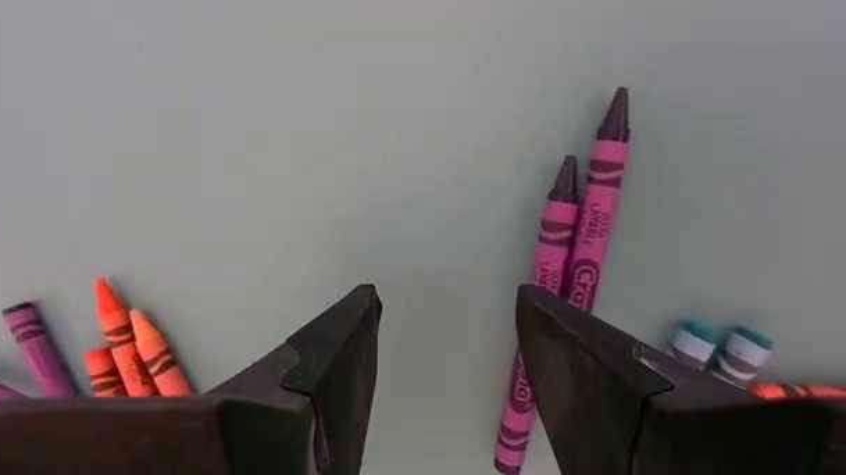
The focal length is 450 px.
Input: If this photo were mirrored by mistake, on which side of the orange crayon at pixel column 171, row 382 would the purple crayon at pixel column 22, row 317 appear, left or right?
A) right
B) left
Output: A
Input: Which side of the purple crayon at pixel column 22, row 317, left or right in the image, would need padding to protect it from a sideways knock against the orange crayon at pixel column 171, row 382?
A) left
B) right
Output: B
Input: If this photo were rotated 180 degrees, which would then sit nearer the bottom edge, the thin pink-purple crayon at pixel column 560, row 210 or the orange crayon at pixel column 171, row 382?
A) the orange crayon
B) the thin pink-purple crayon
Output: B
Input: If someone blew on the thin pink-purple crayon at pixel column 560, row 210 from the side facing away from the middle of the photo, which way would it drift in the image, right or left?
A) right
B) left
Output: B
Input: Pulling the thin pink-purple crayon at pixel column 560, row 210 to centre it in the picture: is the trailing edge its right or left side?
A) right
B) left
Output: A
